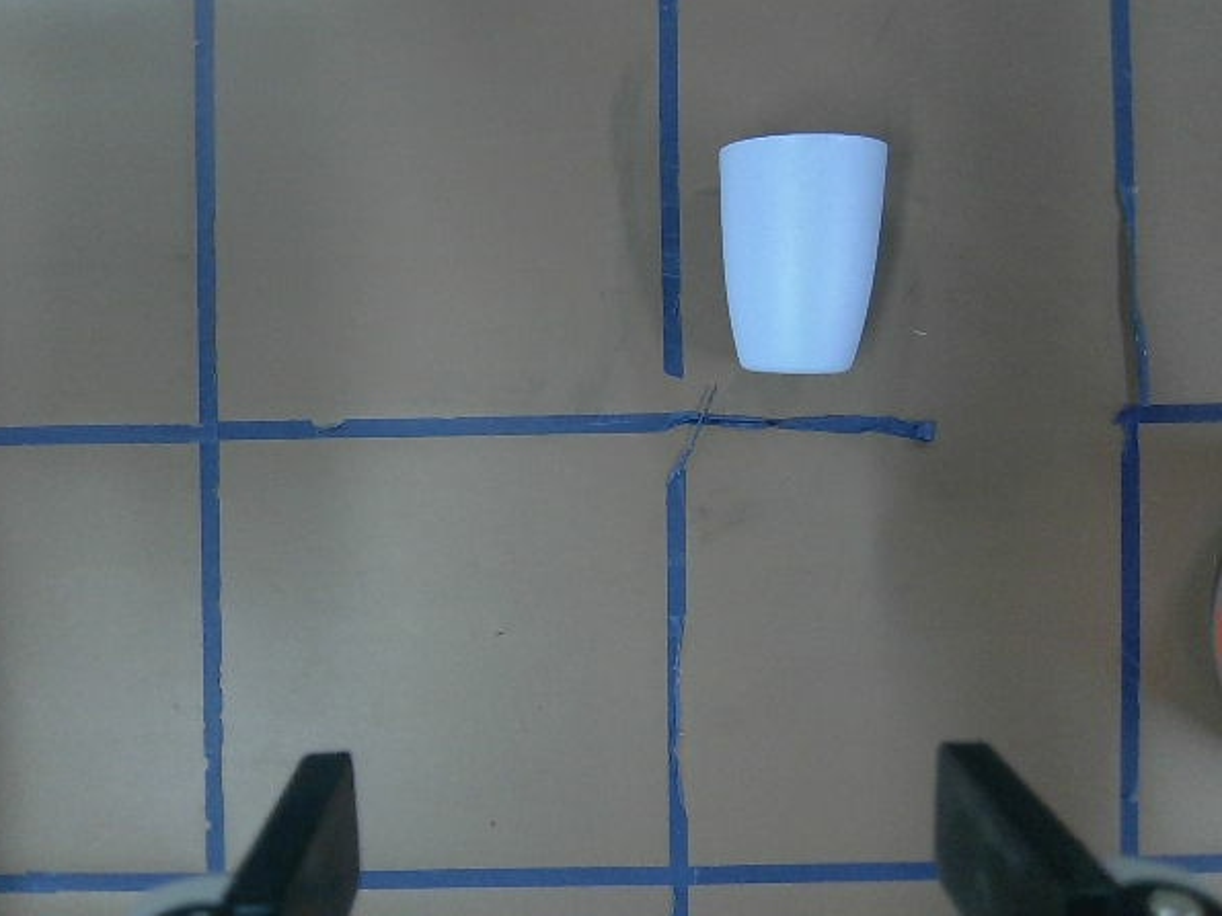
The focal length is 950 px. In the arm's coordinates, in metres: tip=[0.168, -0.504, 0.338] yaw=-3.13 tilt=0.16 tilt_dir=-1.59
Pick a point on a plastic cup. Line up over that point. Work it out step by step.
Plastic cup: pixel (799, 196)
Where the gripper would land: (597, 571)
Offset right in the image ~ 0.095 m
Offset up in the image ~ 0.174 m
Image right, in the arm's axes = (cos(yaw), sin(yaw)) = (cos(-3.13), sin(-3.13)) = (-1.000, -0.012)
Image up, in the arm's axes = (-sin(yaw), cos(yaw)) = (0.012, -1.000)
Move = offset right * image right + offset up * image up = 0.095 * (-1.000, -0.012) + 0.174 * (0.012, -1.000) = (-0.093, -0.175) m
New position = tip + move = (0.168, -0.504) + (-0.093, -0.175) = (0.075, -0.679) m
Distance to move = sqrt((-0.093)**2 + (-0.175)**2) = 0.198 m
Already lined up (within 0.02 m)? 0.198 >= 0.02, so no
